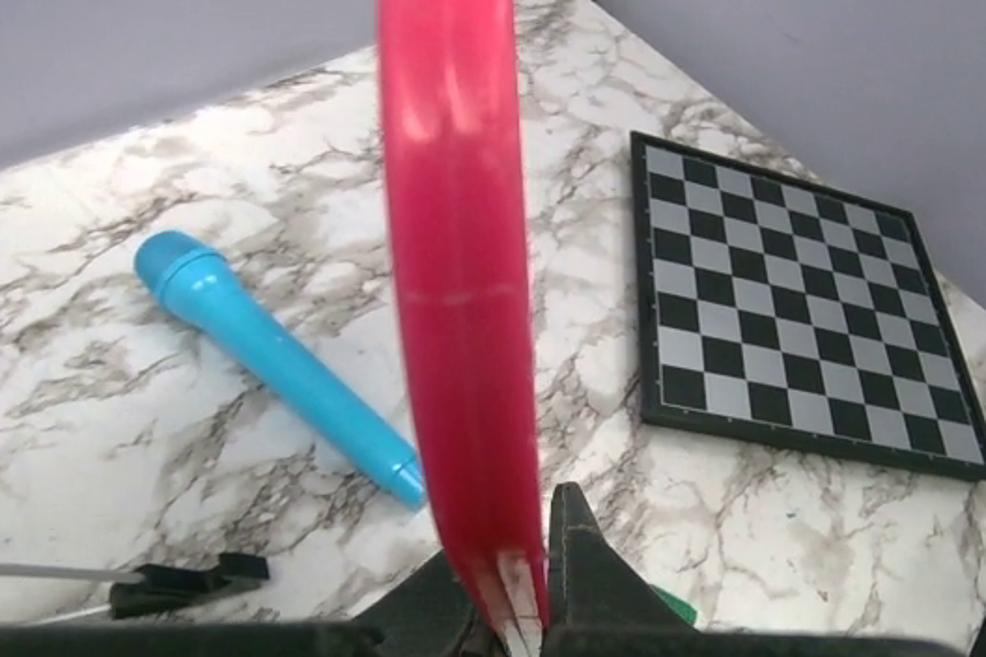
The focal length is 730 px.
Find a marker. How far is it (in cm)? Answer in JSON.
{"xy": [183, 271], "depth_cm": 43.8}
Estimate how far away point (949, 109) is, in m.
0.710
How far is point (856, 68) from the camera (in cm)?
74.0
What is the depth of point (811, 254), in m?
0.668
